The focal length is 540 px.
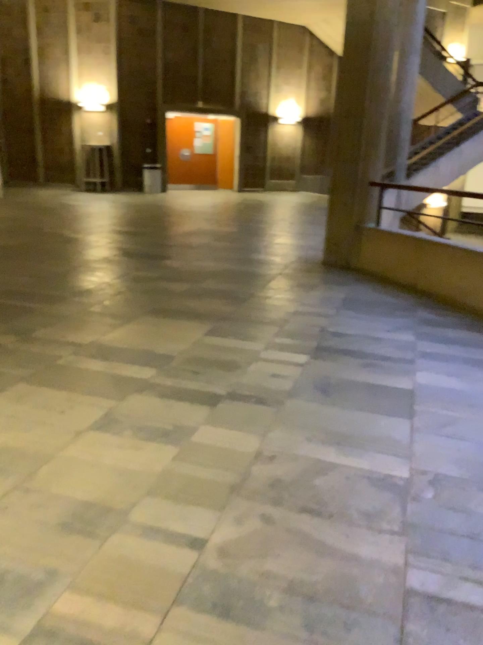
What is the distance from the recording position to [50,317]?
386 centimetres

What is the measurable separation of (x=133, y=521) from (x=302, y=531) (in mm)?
559

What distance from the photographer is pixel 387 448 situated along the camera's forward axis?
7.52 feet

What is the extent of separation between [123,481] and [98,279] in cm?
311

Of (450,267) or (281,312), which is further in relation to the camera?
(450,267)

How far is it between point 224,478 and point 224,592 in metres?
0.55

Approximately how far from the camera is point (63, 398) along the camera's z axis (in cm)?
265

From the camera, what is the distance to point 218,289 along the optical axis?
15.4ft

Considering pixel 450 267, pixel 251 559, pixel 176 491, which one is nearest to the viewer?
pixel 251 559

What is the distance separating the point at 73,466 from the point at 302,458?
91 centimetres

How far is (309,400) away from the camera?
271cm

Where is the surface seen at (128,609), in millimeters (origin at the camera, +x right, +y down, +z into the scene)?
(-300, 786, 1445)

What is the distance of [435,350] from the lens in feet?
11.3

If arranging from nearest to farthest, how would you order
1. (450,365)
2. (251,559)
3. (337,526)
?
(251,559) → (337,526) → (450,365)

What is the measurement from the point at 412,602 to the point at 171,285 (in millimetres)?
3615

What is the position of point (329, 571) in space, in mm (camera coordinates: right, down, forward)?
(264, 760, 1604)

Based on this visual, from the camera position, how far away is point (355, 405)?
8.76ft

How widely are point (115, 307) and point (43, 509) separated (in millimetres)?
2386

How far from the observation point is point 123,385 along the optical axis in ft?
9.23

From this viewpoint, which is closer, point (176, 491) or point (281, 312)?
point (176, 491)

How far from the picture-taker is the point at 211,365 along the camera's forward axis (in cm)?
311

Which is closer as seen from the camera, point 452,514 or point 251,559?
point 251,559

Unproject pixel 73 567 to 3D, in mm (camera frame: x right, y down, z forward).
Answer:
(-495, 741, 1595)
